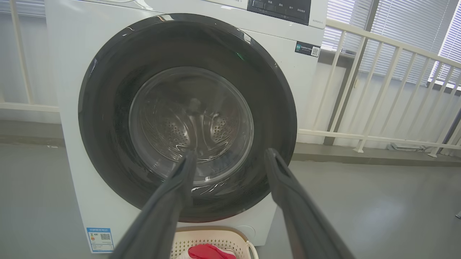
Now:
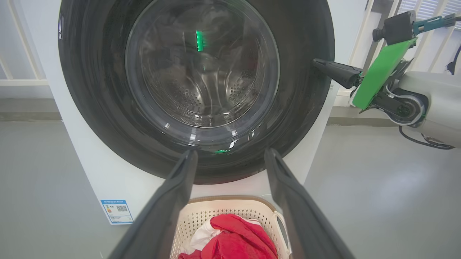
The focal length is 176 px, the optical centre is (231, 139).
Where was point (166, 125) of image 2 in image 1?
[156, 163]
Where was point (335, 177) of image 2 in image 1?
hidden
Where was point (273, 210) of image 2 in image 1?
[245, 241]
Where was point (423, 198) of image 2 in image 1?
[383, 231]
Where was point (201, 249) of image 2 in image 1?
out of view
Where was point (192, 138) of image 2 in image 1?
hidden
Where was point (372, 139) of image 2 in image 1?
[341, 175]
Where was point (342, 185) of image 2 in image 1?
hidden
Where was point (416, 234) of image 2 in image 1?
out of view
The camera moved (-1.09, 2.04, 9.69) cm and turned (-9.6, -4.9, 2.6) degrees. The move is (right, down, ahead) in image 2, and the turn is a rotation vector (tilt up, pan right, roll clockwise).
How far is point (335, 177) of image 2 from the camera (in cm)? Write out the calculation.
In image 1: hidden, so can't triangulate
Depth ≈ 84.7 cm
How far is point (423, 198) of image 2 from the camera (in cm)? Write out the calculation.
In image 1: (383, 231)
Lens distortion: too large to triangulate
Depth ≈ 75.7 cm
